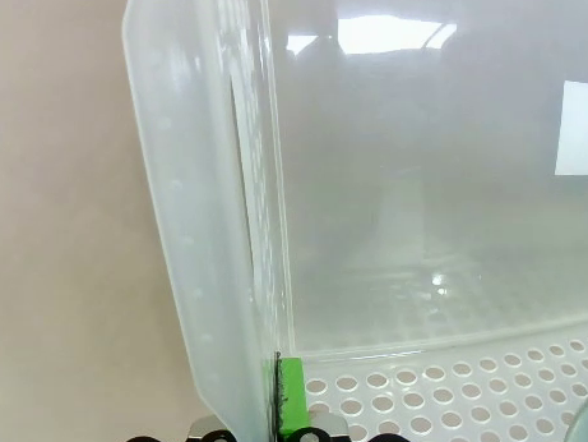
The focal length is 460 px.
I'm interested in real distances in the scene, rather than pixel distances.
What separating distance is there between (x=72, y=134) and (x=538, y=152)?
0.176 m

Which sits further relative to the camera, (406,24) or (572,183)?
(572,183)

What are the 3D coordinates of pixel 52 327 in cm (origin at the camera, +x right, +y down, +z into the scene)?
(-10.8, 4.7, 18.5)

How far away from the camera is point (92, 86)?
5.74 inches

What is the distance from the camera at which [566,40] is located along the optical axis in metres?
0.142

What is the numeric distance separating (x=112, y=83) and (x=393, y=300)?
5.44 inches

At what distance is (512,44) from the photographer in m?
0.145

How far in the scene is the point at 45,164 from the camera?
0.156 metres

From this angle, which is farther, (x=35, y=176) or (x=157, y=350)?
(x=157, y=350)

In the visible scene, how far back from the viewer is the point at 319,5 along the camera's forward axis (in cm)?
14.1

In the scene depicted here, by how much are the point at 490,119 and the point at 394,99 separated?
0.124 ft

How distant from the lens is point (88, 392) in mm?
199

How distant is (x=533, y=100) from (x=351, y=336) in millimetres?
123

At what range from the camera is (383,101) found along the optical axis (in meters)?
0.154

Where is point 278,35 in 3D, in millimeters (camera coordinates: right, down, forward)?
(-4, -62, 145)

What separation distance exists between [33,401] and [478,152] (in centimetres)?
24.1

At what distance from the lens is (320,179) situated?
166 millimetres

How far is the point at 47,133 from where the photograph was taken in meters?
0.152

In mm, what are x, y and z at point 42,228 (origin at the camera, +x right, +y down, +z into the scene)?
(-100, 2, 166)

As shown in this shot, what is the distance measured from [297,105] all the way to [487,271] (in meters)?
0.105

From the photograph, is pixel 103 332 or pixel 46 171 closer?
pixel 46 171
